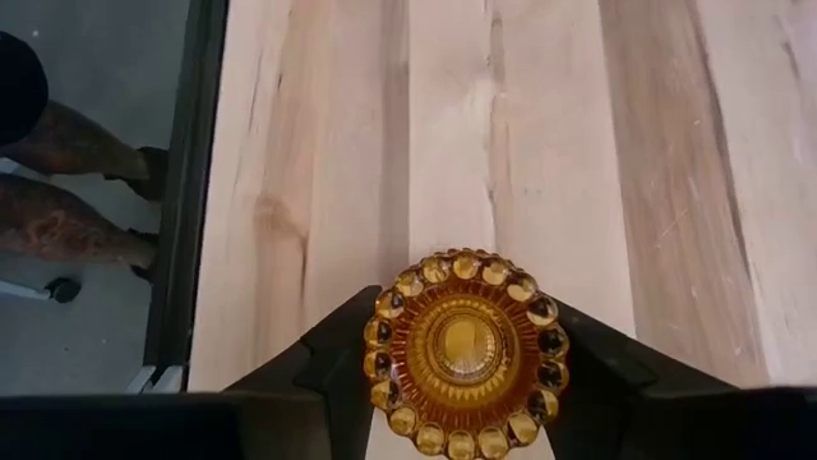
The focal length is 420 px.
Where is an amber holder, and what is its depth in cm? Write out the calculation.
Location: (466, 337)
Endpoints: (367, 353), (566, 353)
Size in pixels = 566 - 367 = 199 px
Physical size ≈ 3.7 cm
Depth = focal length × physical size / size in pixels = 420 × 3.7 / 199 = 7.8 cm
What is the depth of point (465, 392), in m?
0.08
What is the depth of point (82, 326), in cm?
115.4
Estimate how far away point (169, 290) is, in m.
0.19
